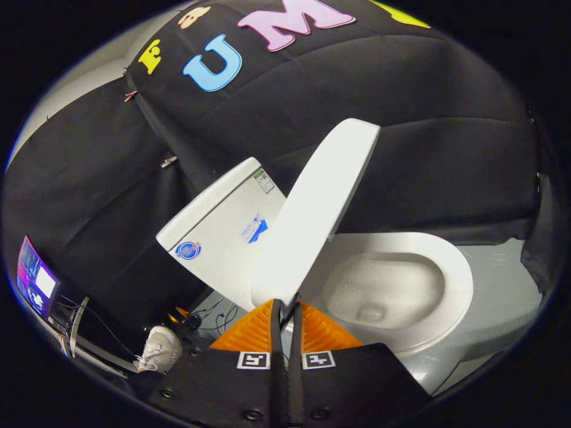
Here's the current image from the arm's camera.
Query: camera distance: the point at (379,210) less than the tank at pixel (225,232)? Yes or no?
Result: no
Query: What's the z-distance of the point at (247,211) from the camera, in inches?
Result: about 18.7in
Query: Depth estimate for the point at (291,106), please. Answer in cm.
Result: about 59.9cm
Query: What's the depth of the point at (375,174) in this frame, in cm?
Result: about 63.7cm
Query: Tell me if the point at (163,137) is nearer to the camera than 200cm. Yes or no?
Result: yes
